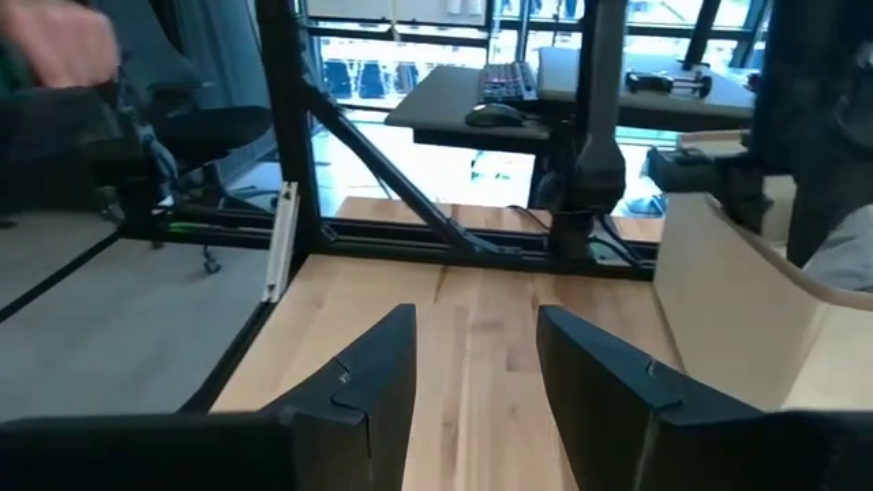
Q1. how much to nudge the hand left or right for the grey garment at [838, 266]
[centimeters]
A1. Lining my fingers up with the grey garment at [838, 266] takes a sideways move of 26.2 centimeters right.

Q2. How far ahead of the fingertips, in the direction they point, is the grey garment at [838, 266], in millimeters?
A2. The grey garment at [838, 266] lies ahead of the gripper tips, along the gripper axis, by 184 millimeters.

